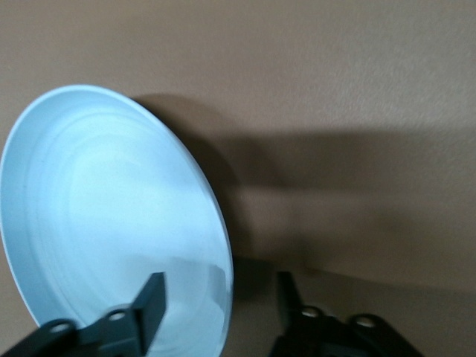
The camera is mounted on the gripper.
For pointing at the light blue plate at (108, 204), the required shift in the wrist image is up.
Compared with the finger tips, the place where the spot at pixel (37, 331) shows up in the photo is lower.
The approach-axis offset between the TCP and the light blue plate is 4.3 centimeters.
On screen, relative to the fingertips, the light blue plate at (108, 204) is higher.
